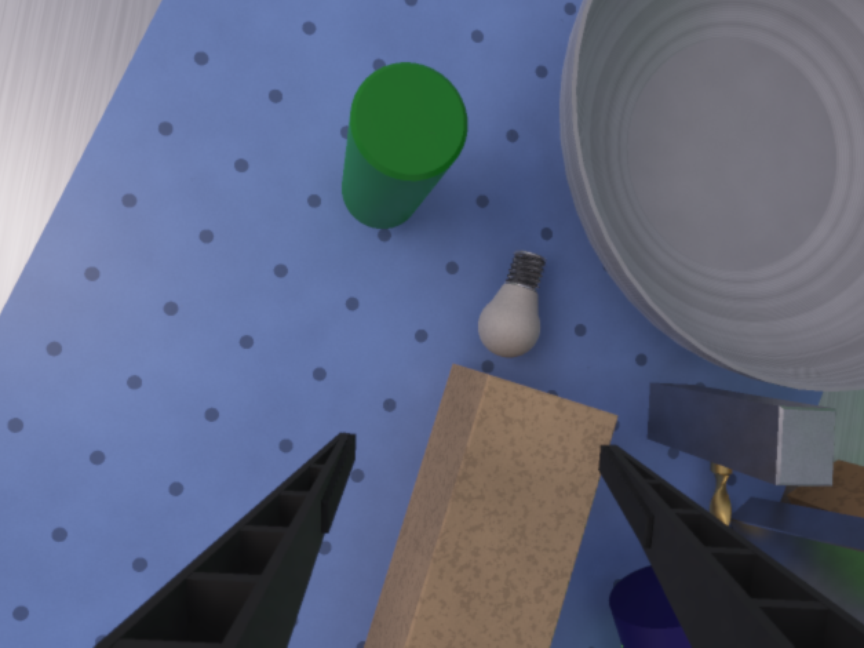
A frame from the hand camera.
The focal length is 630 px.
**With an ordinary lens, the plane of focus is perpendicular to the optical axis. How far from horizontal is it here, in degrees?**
10

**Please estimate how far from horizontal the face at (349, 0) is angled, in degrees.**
0

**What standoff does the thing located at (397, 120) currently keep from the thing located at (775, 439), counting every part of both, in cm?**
12.3

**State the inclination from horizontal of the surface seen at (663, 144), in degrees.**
0

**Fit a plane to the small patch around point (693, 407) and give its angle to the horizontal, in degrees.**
90

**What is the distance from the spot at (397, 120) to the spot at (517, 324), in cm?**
9.8

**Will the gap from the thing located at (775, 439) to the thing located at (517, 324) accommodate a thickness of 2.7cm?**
yes

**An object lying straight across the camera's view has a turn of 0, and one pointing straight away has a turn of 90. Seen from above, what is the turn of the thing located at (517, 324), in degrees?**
72

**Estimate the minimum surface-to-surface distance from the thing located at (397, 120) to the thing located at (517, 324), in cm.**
4.1

